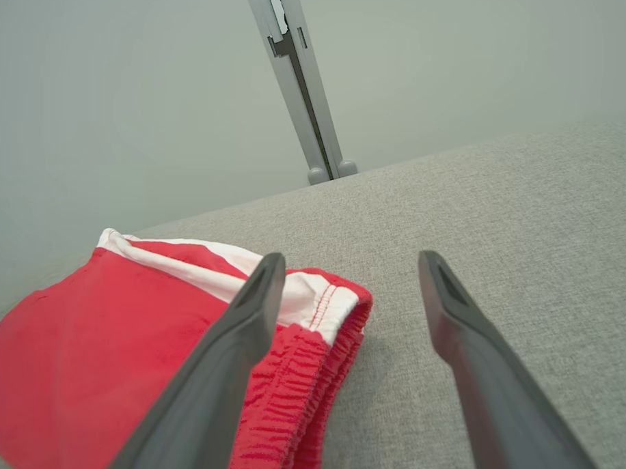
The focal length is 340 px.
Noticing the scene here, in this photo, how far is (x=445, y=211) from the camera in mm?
252

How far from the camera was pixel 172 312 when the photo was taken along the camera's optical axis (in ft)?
0.702

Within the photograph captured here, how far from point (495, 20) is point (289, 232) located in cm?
57.2

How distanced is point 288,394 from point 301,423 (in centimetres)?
1.1

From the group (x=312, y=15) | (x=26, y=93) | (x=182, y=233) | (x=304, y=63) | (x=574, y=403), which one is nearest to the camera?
(x=574, y=403)

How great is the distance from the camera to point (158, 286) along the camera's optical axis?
0.249m

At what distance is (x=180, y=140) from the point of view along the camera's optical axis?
0.730 metres

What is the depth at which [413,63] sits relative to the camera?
61.2cm

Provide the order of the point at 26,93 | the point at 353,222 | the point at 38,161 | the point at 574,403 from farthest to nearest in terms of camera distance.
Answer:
the point at 38,161 → the point at 26,93 → the point at 353,222 → the point at 574,403

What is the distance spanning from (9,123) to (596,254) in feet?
3.263

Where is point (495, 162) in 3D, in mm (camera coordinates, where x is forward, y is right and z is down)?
(296, 167, -66)

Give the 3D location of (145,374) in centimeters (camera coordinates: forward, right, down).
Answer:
(17.4, -8.3, 7.0)

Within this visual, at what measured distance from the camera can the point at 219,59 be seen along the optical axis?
2.094 feet

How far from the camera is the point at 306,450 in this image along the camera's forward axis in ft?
0.450

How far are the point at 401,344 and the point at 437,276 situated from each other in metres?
0.091

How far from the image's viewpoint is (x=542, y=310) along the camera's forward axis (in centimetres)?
16.1

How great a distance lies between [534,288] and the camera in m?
0.172

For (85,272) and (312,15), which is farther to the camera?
(312,15)

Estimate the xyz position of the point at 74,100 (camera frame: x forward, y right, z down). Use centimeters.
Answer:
(69.6, -47.3, -26.7)

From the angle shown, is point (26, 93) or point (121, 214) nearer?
point (26, 93)

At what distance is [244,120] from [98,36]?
0.290m

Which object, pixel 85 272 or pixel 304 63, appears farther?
pixel 304 63

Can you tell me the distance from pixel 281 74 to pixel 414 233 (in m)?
0.527
